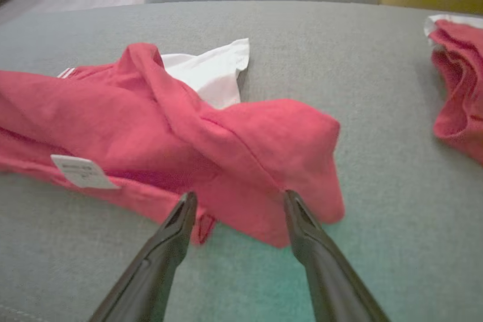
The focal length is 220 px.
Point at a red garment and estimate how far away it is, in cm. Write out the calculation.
Position in the image: (120, 116)
Endpoints: (122, 206), (168, 75)
Apparent span = √((168 − 122)² + (206 − 75)²) = 139 px
Real span ≈ 9.9 cm
Distance from the camera = focal length × real span ÷ apparent span = 220 × 9.9 ÷ 139 = 15.7 cm
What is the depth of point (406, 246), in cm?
14.9
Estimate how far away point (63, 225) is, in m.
0.175
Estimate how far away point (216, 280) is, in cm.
15.2
